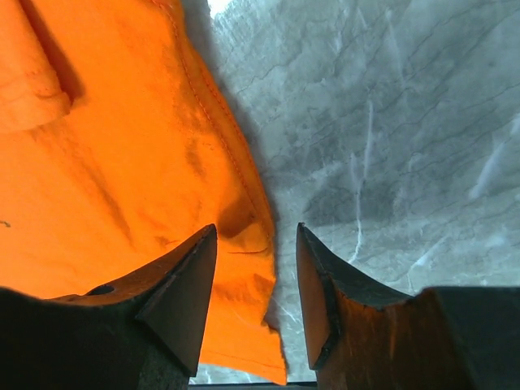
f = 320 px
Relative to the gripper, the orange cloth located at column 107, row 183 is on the left.
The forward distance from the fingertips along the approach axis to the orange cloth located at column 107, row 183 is 2.7 centimeters.
